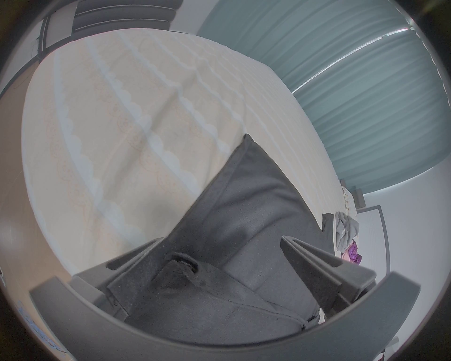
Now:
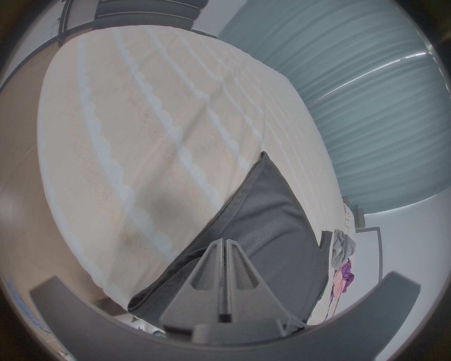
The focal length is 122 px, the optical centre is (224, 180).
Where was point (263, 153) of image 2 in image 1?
[245, 135]
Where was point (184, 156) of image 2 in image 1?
[154, 143]
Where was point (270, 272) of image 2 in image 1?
[270, 263]
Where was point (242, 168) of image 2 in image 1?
[222, 151]
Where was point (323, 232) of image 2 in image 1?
[323, 215]
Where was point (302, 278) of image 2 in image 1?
hidden
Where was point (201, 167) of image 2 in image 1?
[174, 153]
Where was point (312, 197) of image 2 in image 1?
[307, 180]
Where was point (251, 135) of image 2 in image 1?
[231, 118]
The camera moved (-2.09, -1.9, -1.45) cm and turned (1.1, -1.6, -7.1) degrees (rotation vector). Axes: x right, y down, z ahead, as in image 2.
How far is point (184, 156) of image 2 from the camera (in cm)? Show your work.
Same point in image 1: (154, 143)
Lens distortion: too large to triangulate
Estimated depth: about 13.8 cm
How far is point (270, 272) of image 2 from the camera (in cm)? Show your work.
Same point in image 1: (270, 263)
Lens distortion: too large to triangulate
Estimated depth: about 17.0 cm
